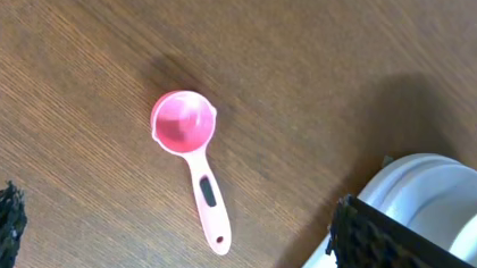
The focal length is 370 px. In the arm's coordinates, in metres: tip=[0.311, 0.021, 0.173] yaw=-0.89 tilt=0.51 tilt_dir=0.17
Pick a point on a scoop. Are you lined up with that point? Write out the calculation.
Scoop: pixel (182, 112)
Where the gripper would land: (116, 124)
Offset right in the image ≈ 0.050 m
Offset up in the image ≈ 0.009 m
Image right, in the arm's axes = (cos(yaw), sin(yaw)) = (cos(-0.89), sin(-0.89)) = (0.629, -0.777)
Image up, in the arm's axes = (-sin(yaw), cos(yaw)) = (0.777, 0.629)
Move = offset right × image right + offset up × image up = 0.050 × (0.629, -0.777) + 0.009 × (0.777, 0.629) = (0.038, -0.033) m
Target = tip + move = (0.311, 0.021) + (0.038, -0.033) = (0.349, -0.012) m
Distance to move = √(0.038² + (-0.033)²) = 0.050 m
Lined up (within 0.02 m)? 0.050 ≥ 0.02, so no
